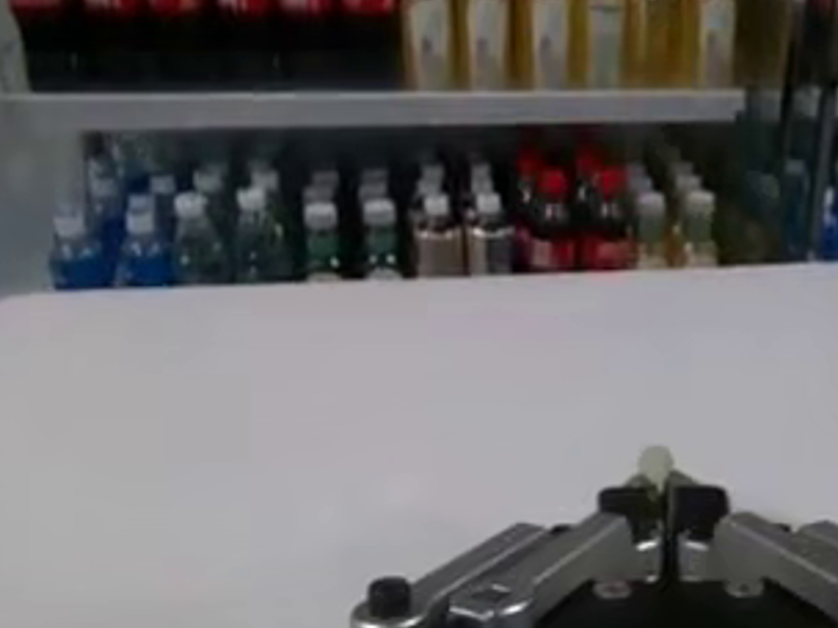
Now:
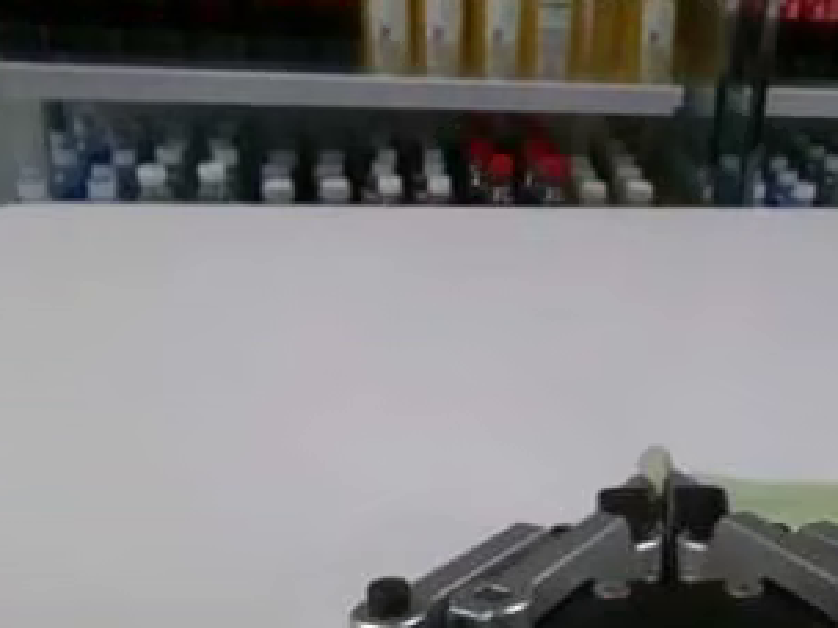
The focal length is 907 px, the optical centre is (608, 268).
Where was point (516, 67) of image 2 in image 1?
[566, 76]
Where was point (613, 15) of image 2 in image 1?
[668, 16]
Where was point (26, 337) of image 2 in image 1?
[7, 481]
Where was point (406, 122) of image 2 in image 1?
[452, 136]
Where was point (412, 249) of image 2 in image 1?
[463, 333]
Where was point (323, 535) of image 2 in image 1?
out of view
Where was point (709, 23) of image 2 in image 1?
[773, 20]
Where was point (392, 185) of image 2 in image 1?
[439, 206]
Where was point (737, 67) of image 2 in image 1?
[803, 67]
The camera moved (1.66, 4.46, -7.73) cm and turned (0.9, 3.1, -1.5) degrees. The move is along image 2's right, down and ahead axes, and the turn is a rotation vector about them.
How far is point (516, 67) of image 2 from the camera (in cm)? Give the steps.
Same point in image 1: (566, 76)
Lens distortion: small
With the camera's turn undone = (566, 76) rotated by (-0.9, -3.1, 1.5) degrees = (522, 88)
Shift in y = 88 - 67 = 21 px
Pixels from centre = 88 - 268 = -180 px
Depth = (focal length × move down - pixels from centre × move ahead) / shift = (907 × 4.46 - (-180) × (-7.73)) / 21 = (4045.22 - 1391.4) / 21 = 2653.82 / 21 = 126.4 cm
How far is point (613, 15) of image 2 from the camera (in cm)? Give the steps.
Same point in image 1: (668, 16)
Lens distortion: small
With the camera's turn undone = (668, 16) rotated by (-0.9, -3.1, 1.5) degrees = (625, 33)
Shift in y = 33 - 15 = 18 px
Pixels from centre = 33 - 268 = -235 px
Depth = (focal length × move down - pixels from centre × move ahead) / shift = (907 × 4.46 - (-235) × (-7.73)) / 18 = (4045.22 - 1816.55) / 18 = 2228.67 / 18 = 123.8 cm
